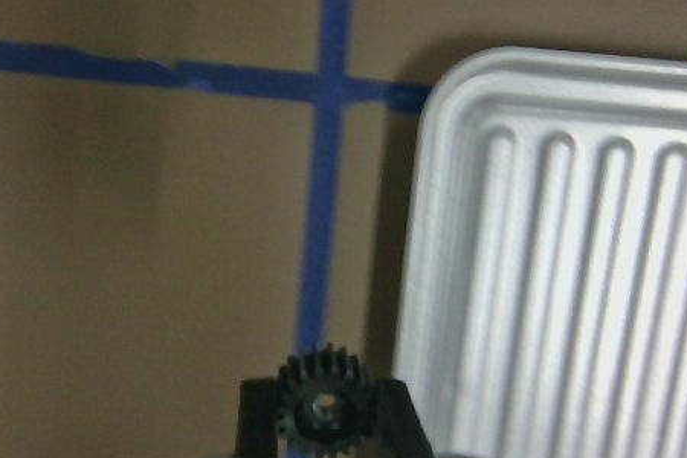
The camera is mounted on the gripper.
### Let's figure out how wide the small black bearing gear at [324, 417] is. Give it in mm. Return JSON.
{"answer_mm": 20}

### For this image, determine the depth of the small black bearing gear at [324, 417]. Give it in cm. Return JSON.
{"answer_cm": 15.2}

